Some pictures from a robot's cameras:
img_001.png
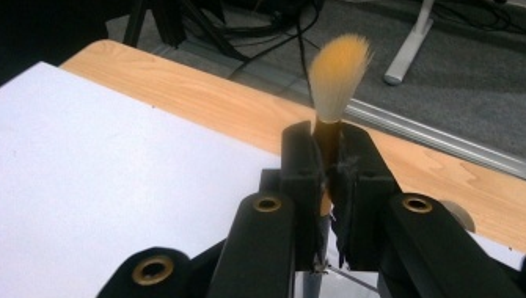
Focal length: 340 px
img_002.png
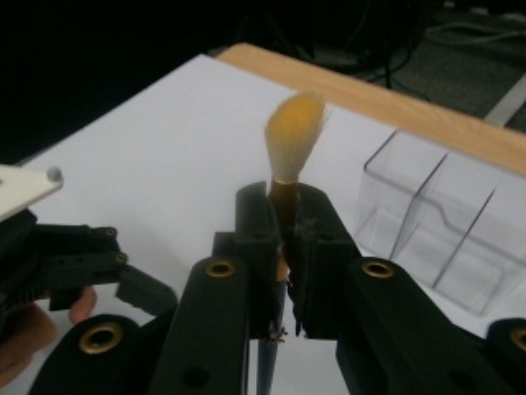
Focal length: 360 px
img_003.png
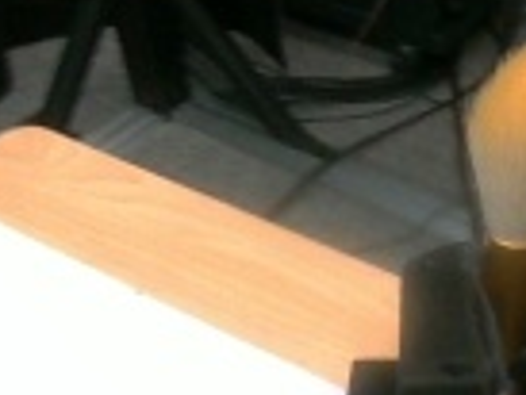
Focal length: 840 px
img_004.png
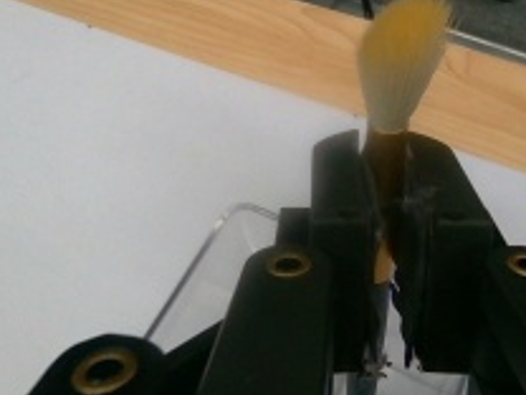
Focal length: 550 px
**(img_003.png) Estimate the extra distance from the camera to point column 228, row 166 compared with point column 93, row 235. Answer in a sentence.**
Measured from the camera, point column 228, row 166 sits behind point column 93, row 235 by 1.01 m.

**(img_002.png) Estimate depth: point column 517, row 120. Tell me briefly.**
Point column 517, row 120 sits 1.37 m from the camera.

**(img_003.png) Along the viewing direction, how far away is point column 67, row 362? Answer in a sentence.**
Point column 67, row 362 lies at roughly 0.45 m from the camera.

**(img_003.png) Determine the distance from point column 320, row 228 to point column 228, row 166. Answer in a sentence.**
A straight line from point column 320, row 228 to point column 228, row 166 would be 0.23 m long.

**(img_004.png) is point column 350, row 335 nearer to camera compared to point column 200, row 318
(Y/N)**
Y

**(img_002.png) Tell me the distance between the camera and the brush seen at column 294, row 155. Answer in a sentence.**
The distance between the camera and the brush seen at column 294, row 155 comes out to 0.09 m.

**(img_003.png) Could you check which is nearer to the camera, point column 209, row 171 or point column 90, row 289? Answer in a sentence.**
Comparing point column 209, row 171 and point column 90, row 289, the smaller distance from the camera belongs to point column 90, row 289.

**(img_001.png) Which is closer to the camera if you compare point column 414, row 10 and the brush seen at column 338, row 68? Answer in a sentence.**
Out of point column 414, row 10 and the brush seen at column 338, row 68, closest to the camera is the brush seen at column 338, row 68.

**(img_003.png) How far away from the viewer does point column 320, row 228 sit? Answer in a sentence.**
Measured from the camera, point column 320, row 228 is 1.42 m away.

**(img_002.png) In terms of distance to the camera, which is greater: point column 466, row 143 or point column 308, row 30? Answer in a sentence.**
Of point column 466, row 143 and point column 308, row 30, the one farther from the camera is point column 308, row 30.

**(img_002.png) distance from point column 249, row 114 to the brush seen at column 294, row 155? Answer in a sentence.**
A string stretched from point column 249, row 114 to the brush seen at column 294, row 155 would measure 0.43 m.

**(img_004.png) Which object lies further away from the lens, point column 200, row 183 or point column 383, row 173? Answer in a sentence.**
Of point column 200, row 183 and point column 383, row 173, the one sitting further away is point column 200, row 183.

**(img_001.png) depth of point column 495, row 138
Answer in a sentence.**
The distance between the lens and point column 495, row 138 is 1.13 m.

